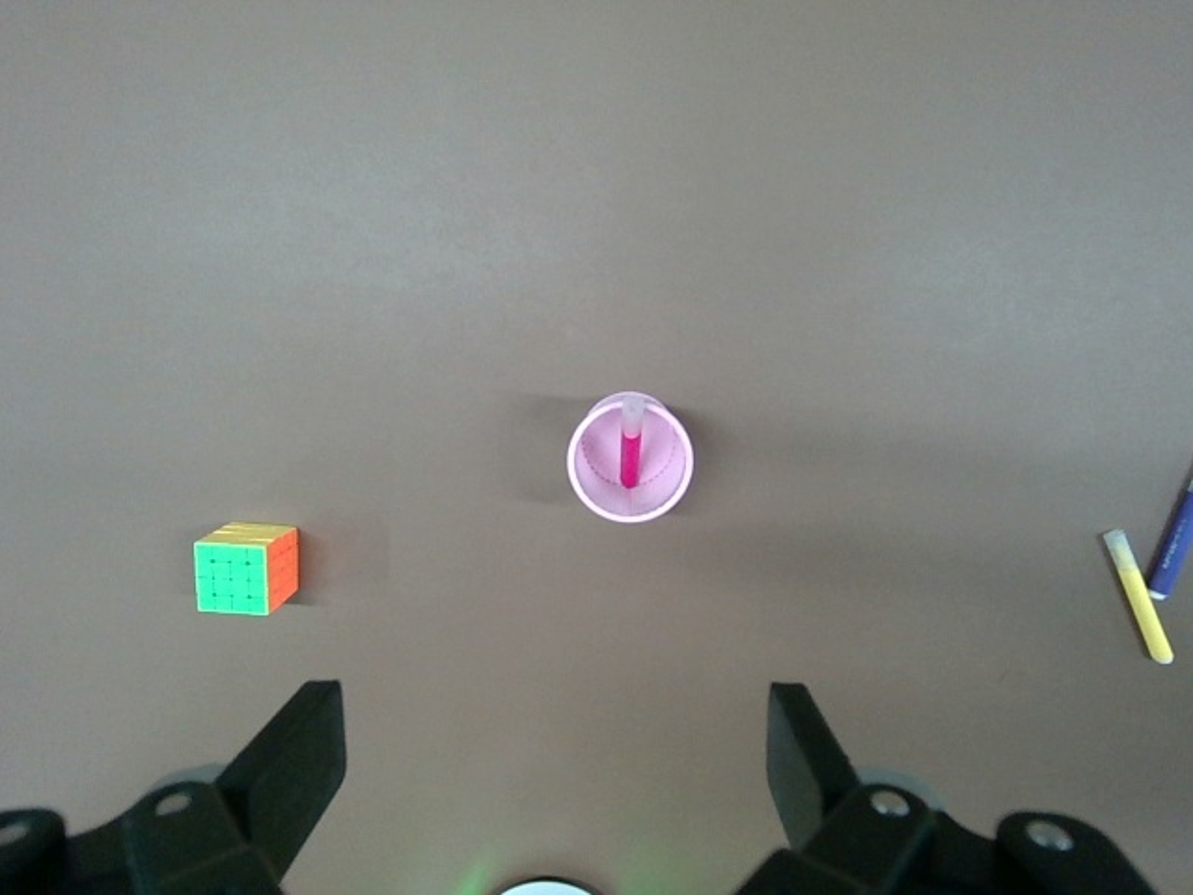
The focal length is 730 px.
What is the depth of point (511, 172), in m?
0.58
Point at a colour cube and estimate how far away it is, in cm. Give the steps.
Position in the image: (246, 564)
Opposite edges: (246, 523), (246, 614)
Apparent span = 614 − 523 = 91 px
Physical span ≈ 8.0 cm
Distance from the camera = focal length × physical span / apparent span = 730 × 8.0 / 91 = 64.2 cm
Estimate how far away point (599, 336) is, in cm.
60.2
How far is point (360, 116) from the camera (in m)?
0.57
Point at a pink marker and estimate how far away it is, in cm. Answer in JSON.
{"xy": [630, 409], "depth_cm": 50.7}
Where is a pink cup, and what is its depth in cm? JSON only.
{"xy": [599, 489], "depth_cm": 57.4}
